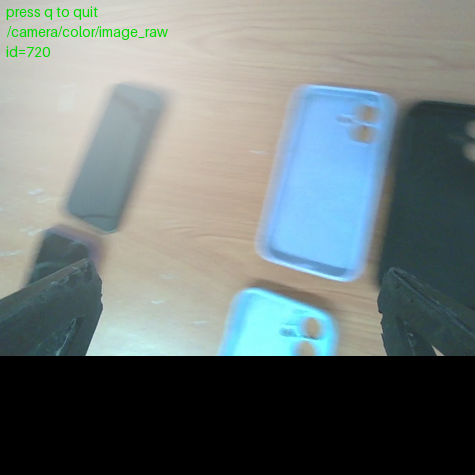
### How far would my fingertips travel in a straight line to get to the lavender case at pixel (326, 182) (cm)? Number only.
15.8

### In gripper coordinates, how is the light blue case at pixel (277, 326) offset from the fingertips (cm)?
2.9 to the right; 13.4 down; 7.5 forward

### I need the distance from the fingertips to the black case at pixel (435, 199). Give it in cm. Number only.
18.5

